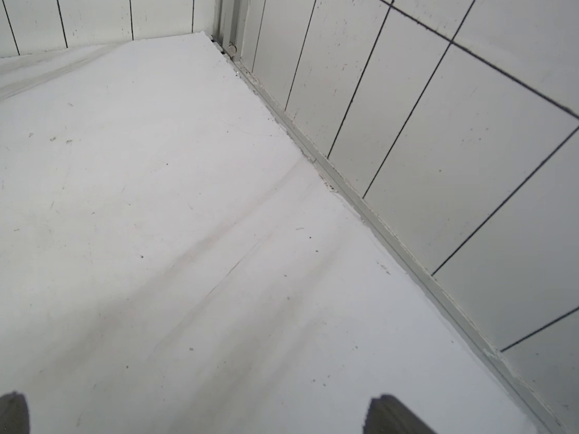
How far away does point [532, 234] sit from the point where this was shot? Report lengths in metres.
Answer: 0.266 metres
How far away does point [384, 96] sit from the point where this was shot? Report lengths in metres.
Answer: 0.316 metres
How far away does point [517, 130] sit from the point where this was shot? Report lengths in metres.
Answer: 0.256 metres
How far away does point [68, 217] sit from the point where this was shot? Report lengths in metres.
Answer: 0.202 metres
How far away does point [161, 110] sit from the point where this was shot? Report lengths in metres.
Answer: 0.301 metres
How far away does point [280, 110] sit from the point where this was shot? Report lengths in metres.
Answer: 0.403 metres
